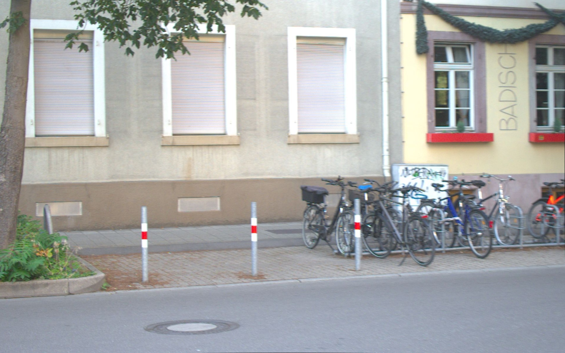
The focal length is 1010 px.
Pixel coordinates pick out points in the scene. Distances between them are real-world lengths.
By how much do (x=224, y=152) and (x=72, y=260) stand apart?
7.13 m

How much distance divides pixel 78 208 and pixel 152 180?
1.44 metres

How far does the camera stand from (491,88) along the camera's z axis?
21168 mm

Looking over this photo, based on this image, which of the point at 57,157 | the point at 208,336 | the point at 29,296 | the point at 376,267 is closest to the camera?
the point at 208,336

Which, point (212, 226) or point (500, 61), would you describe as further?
point (500, 61)

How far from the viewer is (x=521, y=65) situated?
21368 mm

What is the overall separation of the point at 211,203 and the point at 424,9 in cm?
592

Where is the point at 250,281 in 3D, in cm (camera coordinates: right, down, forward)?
(-38, 136, 1269)

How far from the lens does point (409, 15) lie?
67.1 feet

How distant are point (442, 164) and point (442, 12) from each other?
10.2 ft

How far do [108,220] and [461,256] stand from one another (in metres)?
6.79

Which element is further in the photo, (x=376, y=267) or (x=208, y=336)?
(x=376, y=267)

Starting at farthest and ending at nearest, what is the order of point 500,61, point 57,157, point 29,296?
point 500,61 > point 57,157 > point 29,296

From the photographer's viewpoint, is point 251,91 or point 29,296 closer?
point 29,296

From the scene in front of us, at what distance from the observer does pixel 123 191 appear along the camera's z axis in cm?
1865

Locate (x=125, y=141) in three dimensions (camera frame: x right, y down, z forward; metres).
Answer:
(-2.86, -0.59, 18.63)

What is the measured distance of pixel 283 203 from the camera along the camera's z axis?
19585 millimetres

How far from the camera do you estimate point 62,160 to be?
719 inches

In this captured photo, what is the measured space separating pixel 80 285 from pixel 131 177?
22.9 feet

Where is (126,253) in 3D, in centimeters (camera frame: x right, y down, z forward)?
(-243, 127, 1593)

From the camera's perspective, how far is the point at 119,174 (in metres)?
18.6

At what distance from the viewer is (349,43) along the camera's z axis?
2020 cm

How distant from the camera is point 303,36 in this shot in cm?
1976
